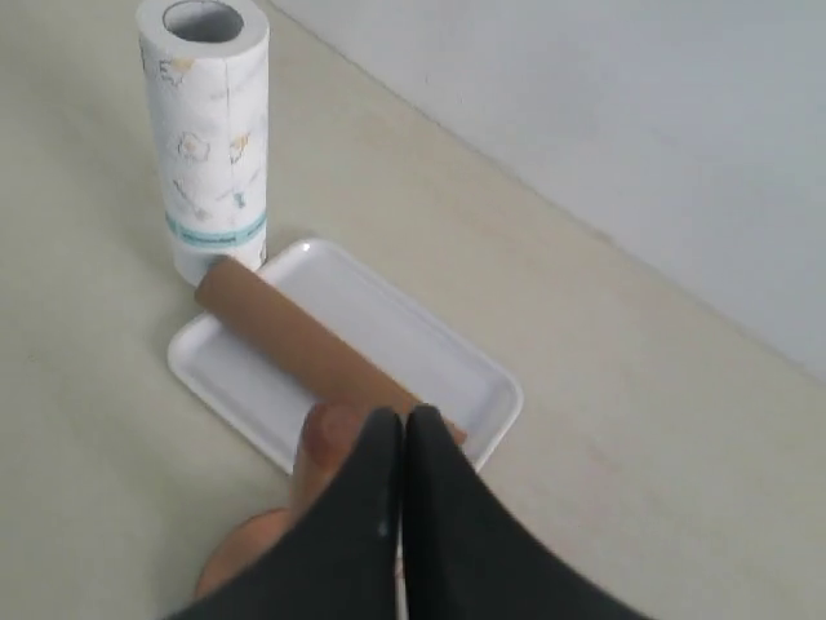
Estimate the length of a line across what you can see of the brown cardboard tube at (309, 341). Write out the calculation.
Actual span ≈ 4.7 cm
Opposite edges: (286, 372), (323, 325)
Span in the image = √((323 - 286)² + (372 - 325)²) = 60 px
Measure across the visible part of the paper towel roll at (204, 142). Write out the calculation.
Actual span ≈ 7.7 cm
Opposite edges: (155, 142), (266, 142)
Span in the image = 266 - 155 = 111 px
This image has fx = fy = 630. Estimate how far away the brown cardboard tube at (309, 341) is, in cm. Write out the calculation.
Depth = focal length · actual span / span in the image = 630 · 4.7 / 60 = 49.4 cm
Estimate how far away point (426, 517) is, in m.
0.086
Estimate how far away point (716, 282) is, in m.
0.659
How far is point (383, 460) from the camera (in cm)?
9.4
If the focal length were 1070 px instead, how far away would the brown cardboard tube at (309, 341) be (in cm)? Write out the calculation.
Depth = focal length · actual span / span in the image = 1070 · 4.7 / 60 = 83.8 cm
